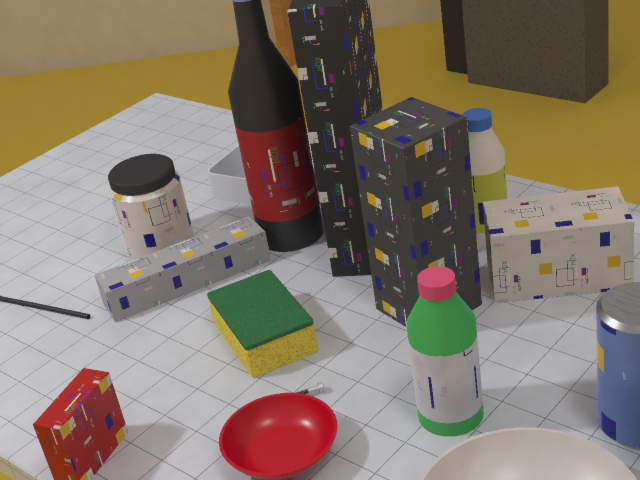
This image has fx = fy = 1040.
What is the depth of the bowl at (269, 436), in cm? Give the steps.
Physical size ≈ 9.9 cm
Edge pixels: (219, 436), (335, 436)
Size in pixels = 335 − 219 = 116 px
Depth = focal length × physical size / size in pixels = 1040 × 9.9 / 116 = 88.8 cm
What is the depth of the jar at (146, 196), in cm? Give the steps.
Physical size ≈ 11.0 cm
Edge pixels: (135, 156), (162, 248)
Size in pixels = √((162 − 135)² + (248 − 156)²) = 96 px
Depth = focal length × physical size / size in pixels = 1040 × 11.0 / 96 = 119.2 cm
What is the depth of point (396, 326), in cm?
102.5
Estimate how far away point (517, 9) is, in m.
3.213
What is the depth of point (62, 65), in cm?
416.8
